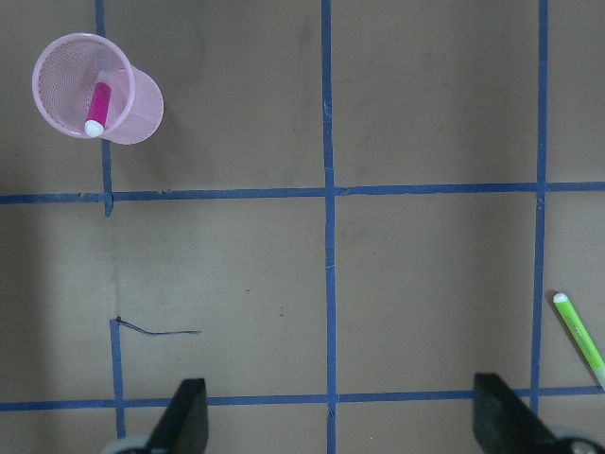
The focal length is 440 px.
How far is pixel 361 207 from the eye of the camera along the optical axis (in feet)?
1.63

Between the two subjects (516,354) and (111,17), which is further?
(516,354)

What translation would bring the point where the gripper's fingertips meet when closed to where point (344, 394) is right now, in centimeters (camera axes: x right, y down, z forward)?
(3.5, 13.9, 35.4)

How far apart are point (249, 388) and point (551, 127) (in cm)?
45.4

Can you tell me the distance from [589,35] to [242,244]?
1.474ft

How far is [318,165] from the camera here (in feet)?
1.61

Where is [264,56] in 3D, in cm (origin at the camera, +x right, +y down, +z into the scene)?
(-4.4, -18.6, 47.9)

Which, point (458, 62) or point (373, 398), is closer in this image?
point (458, 62)

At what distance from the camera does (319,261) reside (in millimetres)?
500

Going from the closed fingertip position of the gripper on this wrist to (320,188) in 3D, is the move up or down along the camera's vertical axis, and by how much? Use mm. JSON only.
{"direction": "up", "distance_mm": 101}

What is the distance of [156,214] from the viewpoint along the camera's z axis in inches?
19.41

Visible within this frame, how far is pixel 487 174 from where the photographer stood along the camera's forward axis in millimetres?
494

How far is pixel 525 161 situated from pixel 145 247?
0.44 metres

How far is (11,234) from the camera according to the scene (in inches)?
19.39

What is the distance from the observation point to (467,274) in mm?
504

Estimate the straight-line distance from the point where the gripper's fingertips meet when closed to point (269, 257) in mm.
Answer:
343

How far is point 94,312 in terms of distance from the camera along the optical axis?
0.50 meters

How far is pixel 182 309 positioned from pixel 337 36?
1.147 ft

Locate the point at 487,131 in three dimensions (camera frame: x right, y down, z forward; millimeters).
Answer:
(204, -106, 490)

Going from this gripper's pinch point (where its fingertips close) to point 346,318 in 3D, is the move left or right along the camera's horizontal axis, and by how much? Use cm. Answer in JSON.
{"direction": "right", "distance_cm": 3.7}

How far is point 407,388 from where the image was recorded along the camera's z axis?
515 millimetres

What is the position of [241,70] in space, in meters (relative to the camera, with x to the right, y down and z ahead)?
(-0.069, -0.171, 0.480)

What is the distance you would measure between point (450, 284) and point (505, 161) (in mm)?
151

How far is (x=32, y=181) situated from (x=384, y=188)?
1.286ft
